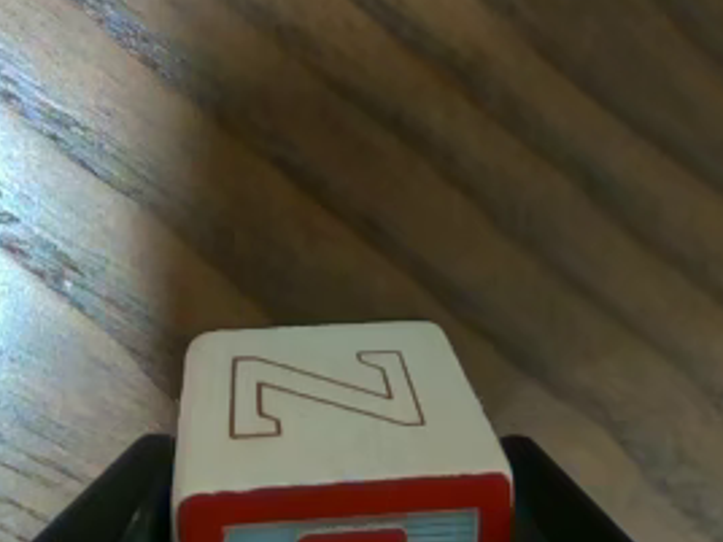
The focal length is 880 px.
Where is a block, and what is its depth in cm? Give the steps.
Pixel: (341, 486)
Edge pixels: (174, 489), (511, 489)
Apparent size = 511 - 174 = 337 px
Real size: about 2.9 cm
Depth = focal length * real size / apparent size = 880 * 2.9 / 337 = 7.6 cm
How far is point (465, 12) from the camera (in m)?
0.095
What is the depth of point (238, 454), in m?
0.077
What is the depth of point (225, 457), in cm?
7.7
